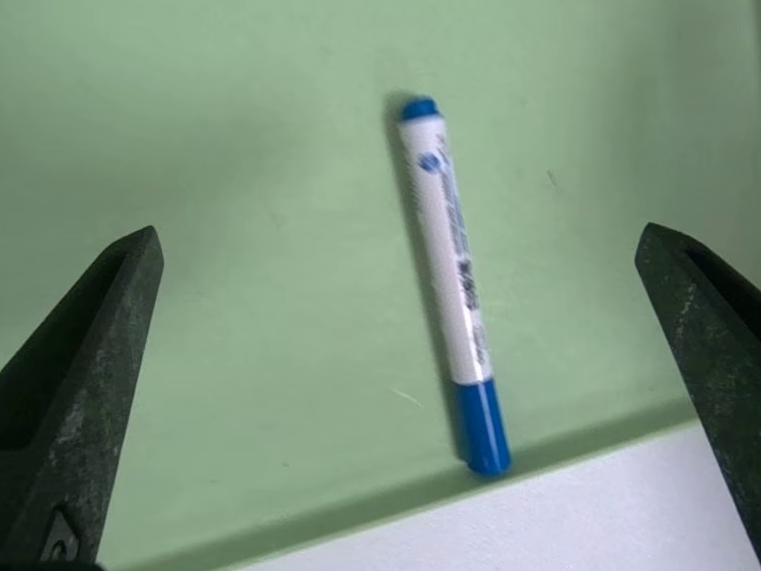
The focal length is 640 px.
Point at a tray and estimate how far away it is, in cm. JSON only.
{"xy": [23, 82], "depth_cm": 21.7}
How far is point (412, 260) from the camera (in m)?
0.250
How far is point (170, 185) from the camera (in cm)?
23.0
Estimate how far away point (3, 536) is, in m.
0.063
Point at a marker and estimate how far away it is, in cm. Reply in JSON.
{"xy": [421, 126], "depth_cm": 22.9}
